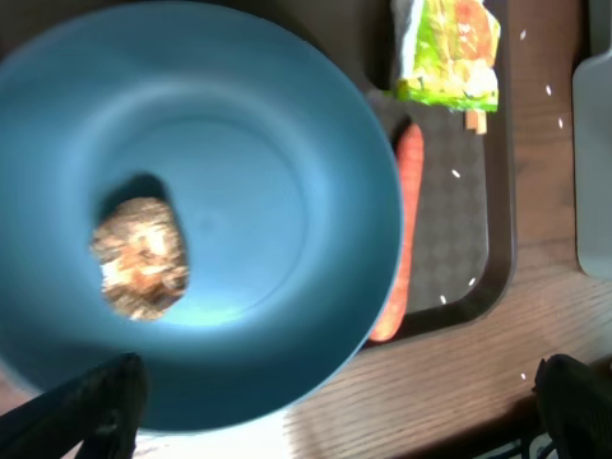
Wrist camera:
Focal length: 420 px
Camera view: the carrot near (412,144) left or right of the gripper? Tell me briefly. Going by the photo, right.
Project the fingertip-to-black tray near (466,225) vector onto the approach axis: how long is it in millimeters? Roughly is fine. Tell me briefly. Approximately 197 mm.
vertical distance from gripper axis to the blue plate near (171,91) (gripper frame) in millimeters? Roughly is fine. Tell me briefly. 43 mm up in the wrist view.
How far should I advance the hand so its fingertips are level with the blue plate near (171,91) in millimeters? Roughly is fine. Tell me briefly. Approximately 155 mm.
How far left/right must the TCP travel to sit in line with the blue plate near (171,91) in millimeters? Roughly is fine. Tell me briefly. About 91 mm left.
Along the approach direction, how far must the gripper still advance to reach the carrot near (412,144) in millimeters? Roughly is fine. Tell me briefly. Approx. 185 mm.
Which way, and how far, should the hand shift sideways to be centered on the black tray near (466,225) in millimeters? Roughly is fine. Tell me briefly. Best guess: 86 mm right.
